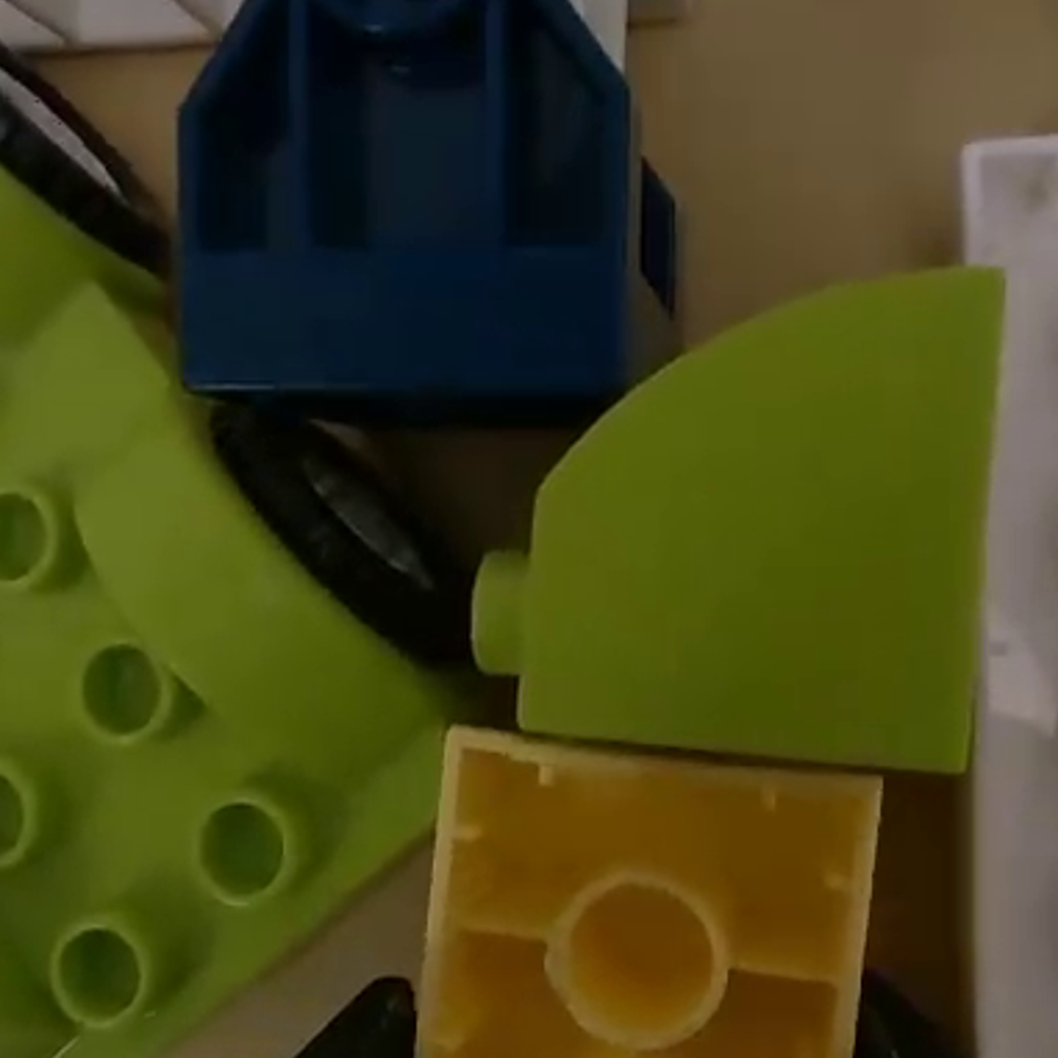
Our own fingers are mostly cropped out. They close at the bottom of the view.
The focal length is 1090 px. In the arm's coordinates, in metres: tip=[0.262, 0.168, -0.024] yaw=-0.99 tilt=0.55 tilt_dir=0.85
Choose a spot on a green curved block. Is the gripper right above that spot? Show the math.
Green curved block: at (776, 565)
Where the gripper would land: (623, 1037)
Offset right in the image ≈ 0.015 m
Offset up in the image ≈ 0.038 m
Image right, in the arm's axes = (cos(yaw), sin(yaw)) = (cos(-0.99), sin(-0.99)) = (0.549, -0.836)
Image up, in the arm's axes = (-sin(yaw), cos(yaw)) = (0.836, 0.549)
Move = offset right × image right + offset up × image up = 0.015 × (0.549, -0.836) + 0.038 × (0.836, 0.549) = (0.040, 0.008) m
Goal = tip + move = (0.262, 0.168) + (0.040, 0.008) = (0.302, 0.176) m
Distance to move = √(0.040² + 0.008²) = 0.041 m
Lined up (within 0.02 m)? 0.041 ≥ 0.02, so no
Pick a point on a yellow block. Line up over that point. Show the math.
Yellow block: at (653, 795)
Where the gripper would land: (623, 1037)
Offset right in the image ≈ 0.005 m
Offset up in the image ≈ 0.023 m
Image right, in the arm's axes = (cos(yaw), sin(yaw)) = (cos(-0.99), sin(-0.99)) = (0.549, -0.836)
Image up, in the arm's axes = (-sin(yaw), cos(yaw)) = (0.836, 0.549)
Move = offset right × image right + offset up × image up = 0.005 × (0.549, -0.836) + 0.023 × (0.836, 0.549) = (0.022, 0.008) m
Goal = tip + move = (0.262, 0.168) + (0.022, 0.008) = (0.284, 0.176) m
Distance to move = √(0.022² + 0.008²) = 0.023 m
Already lined up (within 0.02 m)? 0.023 ≥ 0.02, so no
